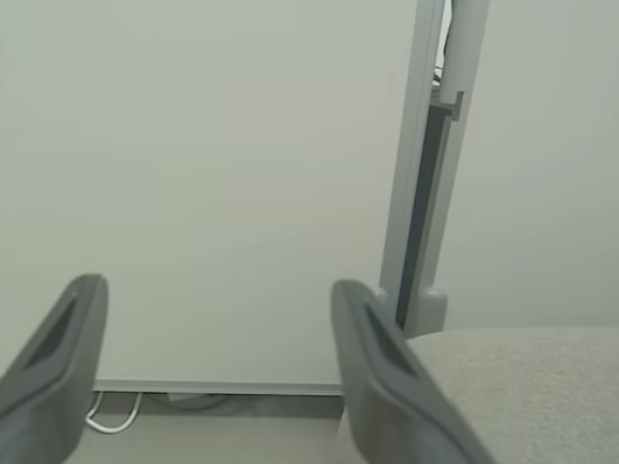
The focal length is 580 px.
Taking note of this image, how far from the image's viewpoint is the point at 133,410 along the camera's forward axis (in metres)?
0.850

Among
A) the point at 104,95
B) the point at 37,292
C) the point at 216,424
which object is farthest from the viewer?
the point at 216,424

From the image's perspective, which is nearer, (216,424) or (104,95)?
(104,95)

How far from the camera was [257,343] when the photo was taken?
80.8cm

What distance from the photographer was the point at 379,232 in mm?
767

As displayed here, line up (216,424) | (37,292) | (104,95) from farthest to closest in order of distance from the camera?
(216,424) → (37,292) → (104,95)

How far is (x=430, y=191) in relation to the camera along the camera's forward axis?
0.755 meters

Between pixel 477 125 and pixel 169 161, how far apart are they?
0.375 m

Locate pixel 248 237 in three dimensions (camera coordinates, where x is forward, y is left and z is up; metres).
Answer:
(0.746, 0.081, -0.007)

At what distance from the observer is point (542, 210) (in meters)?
0.778

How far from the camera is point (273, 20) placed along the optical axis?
2.145 ft

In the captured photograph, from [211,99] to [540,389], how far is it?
1.529ft

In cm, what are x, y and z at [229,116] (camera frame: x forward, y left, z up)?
(68.6, 9.8, 13.9)

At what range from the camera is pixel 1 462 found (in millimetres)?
63

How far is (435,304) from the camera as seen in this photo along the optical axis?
2.661 ft

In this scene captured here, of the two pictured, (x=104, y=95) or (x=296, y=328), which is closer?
(x=104, y=95)

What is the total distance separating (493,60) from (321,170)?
0.231 metres

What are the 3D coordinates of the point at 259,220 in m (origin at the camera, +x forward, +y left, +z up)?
(0.739, 0.066, 0.014)

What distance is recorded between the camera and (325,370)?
0.836 m

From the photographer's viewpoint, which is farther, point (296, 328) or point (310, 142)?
point (296, 328)

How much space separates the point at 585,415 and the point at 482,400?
0.202 feet

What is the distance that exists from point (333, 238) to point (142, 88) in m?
0.305

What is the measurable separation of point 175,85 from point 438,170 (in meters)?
0.340
